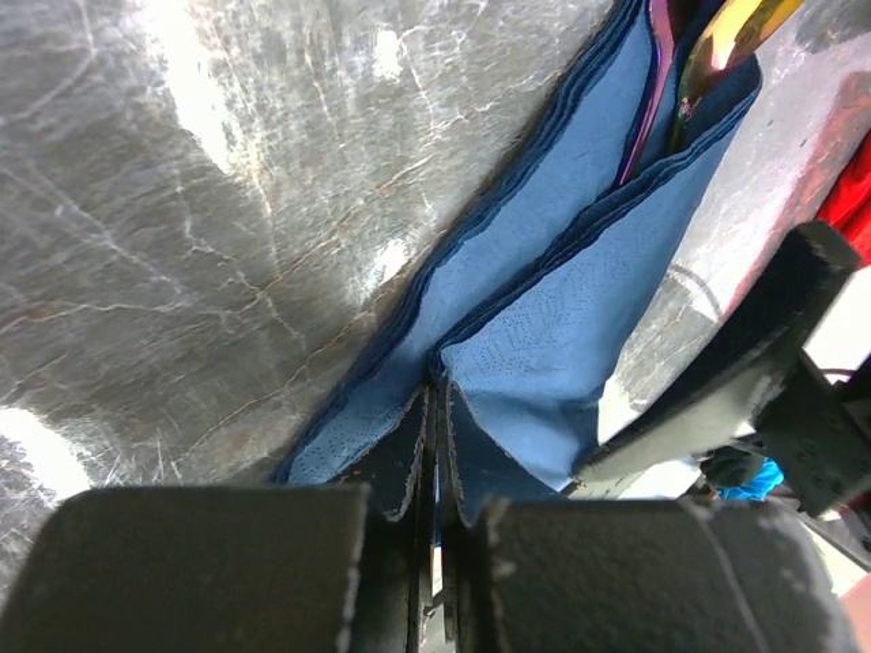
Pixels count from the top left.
[request] Which is nearer to the fingers' tips: the blue sheet @ (521, 309) or the spoon @ (742, 23)?
[reply] The blue sheet
